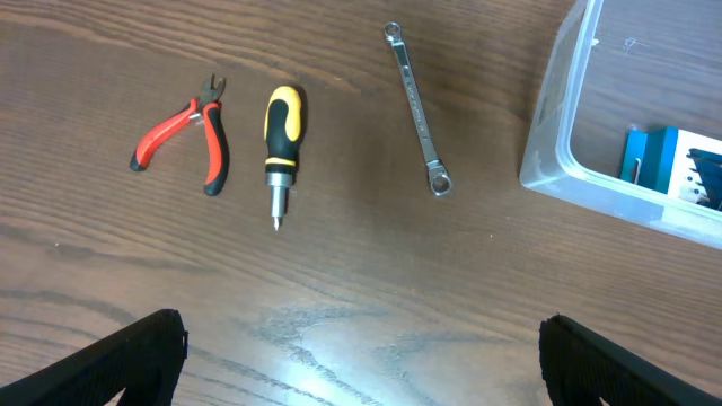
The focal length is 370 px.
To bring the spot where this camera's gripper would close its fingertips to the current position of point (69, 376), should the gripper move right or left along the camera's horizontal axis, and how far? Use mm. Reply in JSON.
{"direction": "left", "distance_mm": 49}

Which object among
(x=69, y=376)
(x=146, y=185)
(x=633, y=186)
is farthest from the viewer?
(x=146, y=185)

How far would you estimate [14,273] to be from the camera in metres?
0.315

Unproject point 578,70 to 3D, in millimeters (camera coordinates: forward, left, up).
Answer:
(224, -132, 82)

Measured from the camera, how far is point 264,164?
32.3 centimetres

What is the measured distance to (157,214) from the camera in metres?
0.319

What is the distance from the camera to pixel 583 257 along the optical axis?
0.305m

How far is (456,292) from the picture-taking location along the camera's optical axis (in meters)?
0.303

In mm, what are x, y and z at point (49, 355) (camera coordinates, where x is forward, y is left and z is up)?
(304, 264, -128)

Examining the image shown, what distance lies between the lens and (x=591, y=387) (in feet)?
0.250

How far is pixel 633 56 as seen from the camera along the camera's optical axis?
12.90 inches

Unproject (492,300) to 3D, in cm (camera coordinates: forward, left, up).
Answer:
(30.2, -10.6, -8.0)

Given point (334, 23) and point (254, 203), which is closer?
point (254, 203)

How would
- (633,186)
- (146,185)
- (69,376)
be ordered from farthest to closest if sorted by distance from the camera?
(146,185), (633,186), (69,376)

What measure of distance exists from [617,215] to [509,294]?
0.112m

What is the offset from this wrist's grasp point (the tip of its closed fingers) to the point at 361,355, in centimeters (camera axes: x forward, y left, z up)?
(20.3, 0.1, -9.0)

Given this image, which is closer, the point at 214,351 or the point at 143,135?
the point at 214,351

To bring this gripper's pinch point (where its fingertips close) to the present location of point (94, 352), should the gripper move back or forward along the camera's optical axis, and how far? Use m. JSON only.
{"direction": "back", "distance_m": 0.027}

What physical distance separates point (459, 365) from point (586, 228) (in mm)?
157

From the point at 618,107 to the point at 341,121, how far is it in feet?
0.807

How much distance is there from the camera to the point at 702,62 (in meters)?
0.325

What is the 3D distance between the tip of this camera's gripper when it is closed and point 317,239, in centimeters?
22.1

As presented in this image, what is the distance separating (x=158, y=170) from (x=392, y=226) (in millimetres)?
213

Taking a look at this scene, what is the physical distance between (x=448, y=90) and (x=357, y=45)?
0.308 ft

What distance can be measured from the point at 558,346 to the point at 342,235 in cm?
23.5

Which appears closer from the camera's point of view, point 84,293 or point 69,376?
point 69,376

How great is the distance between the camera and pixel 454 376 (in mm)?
294
